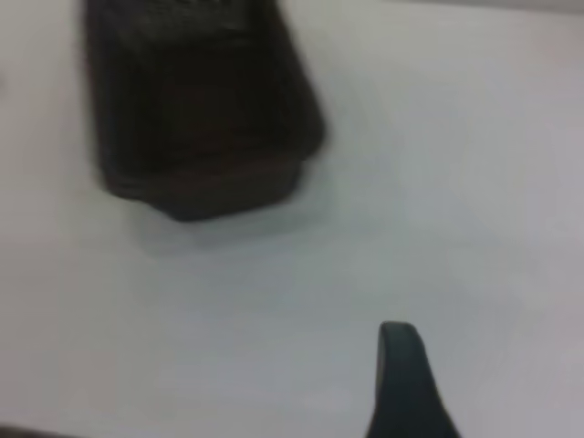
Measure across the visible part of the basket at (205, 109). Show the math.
True size ≈ 17.5 cm
Edges: (91, 110), (320, 110)
Apparent size = 320 - 91 = 229 px
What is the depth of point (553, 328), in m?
0.465
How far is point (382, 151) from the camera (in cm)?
57.5
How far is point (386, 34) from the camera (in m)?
0.673
